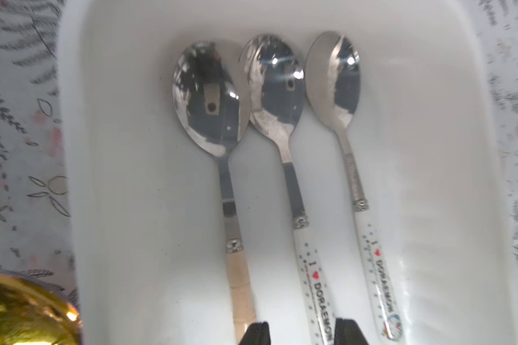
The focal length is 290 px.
Input: Setting something down next to the silver spoon seen at [272, 67] but not between the gold spoon seen at [18, 323] and the silver spoon seen at [272, 67], which side of the silver spoon seen at [272, 67] should it go, left or right? Format: JSON
Output: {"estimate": "right"}
Input: If the image were flipped left-to-right, on which side of the silver spoon seen at [272, 67] would the gold spoon seen at [18, 323] be, right or left? Format: JSON
Output: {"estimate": "right"}
